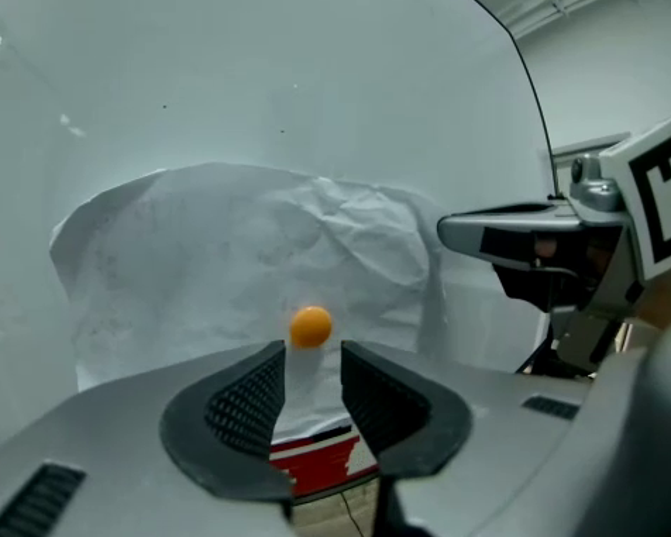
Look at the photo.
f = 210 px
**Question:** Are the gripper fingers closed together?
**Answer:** No, they're open.

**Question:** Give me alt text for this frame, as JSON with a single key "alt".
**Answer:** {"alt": "Open robot gripper facing a small round orange object on a crumpled pale sheet against a white surface"}

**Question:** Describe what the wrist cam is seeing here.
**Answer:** A gripper with two dark, textured fingers faces a glossy white surface with a crumpled, whitish sheet on it. A small round orange object sits on the sheet, just beyond the gap between the fingers. On the right is another grey and black mechanical device, next to part of a black-and-white marker.

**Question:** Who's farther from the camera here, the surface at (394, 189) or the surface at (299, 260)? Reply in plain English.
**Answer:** The surface at (394, 189).

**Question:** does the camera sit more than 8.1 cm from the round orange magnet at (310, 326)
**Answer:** yes

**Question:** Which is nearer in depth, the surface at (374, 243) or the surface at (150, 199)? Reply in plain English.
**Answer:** The surface at (150, 199), it seems.

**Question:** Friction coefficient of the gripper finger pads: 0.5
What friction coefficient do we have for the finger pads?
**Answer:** The finger pads' friction coefficient is 0.5.

